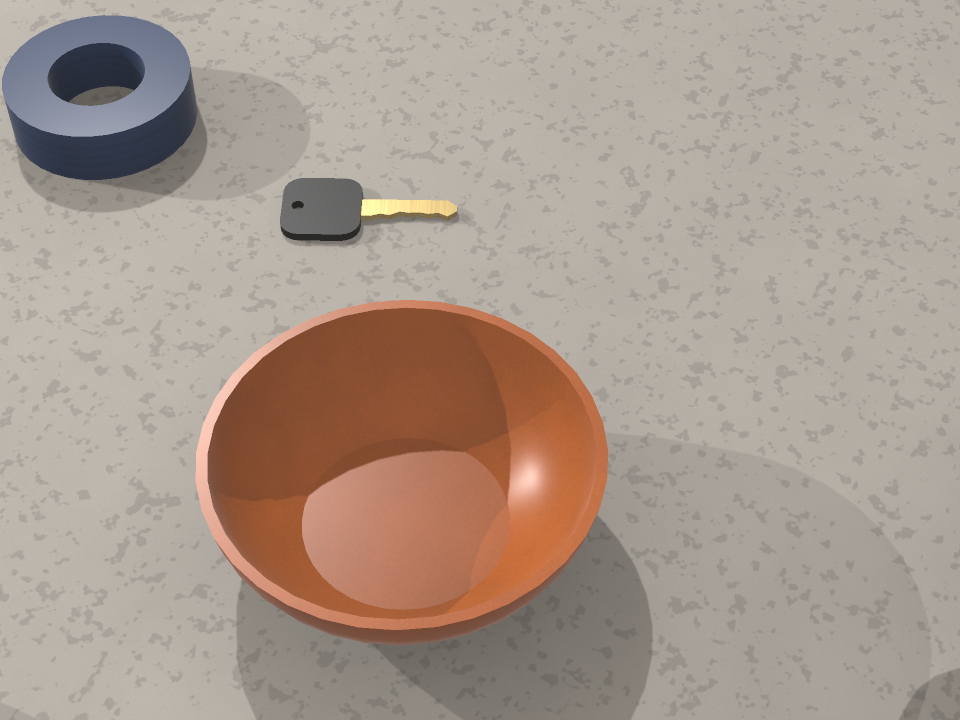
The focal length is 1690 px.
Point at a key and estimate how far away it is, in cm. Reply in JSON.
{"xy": [344, 209], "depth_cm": 54.2}
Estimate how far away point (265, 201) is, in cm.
54.8
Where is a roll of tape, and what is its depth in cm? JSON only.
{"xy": [105, 128], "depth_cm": 54.2}
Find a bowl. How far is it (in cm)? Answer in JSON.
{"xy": [402, 470], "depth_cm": 47.3}
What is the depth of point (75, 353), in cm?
50.6
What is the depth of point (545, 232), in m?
0.539
